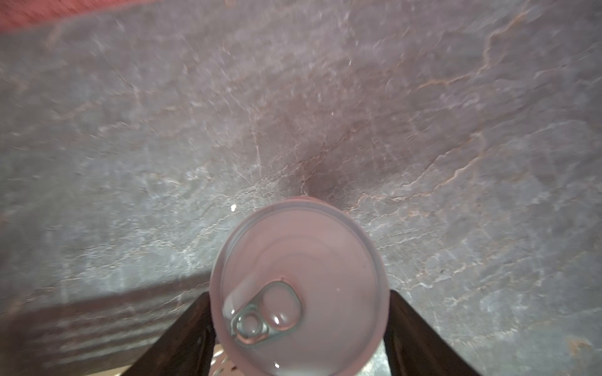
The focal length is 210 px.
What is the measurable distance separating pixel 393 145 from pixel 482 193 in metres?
0.099

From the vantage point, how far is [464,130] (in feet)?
0.748

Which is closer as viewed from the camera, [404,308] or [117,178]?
[404,308]

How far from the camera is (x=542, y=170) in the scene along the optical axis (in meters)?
0.216

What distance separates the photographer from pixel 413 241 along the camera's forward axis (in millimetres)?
216

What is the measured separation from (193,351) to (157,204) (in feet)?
0.671

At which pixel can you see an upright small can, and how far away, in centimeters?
(293, 248), 8.7 centimeters

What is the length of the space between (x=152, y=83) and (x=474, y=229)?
0.402 meters

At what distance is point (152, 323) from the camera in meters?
0.225

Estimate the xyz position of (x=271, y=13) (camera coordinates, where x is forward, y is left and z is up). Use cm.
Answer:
(26.9, 3.3, 20.3)

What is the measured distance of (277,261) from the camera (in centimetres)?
8.7

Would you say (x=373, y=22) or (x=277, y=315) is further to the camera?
(x=373, y=22)

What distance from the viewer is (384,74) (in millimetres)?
245

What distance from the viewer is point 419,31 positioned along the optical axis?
0.248 m

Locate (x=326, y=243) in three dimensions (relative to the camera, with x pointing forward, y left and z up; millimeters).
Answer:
(86, -12, -23)

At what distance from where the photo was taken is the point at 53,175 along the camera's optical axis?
0.260 m

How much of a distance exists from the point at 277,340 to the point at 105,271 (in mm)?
258

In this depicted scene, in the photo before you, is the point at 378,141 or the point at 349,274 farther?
the point at 378,141
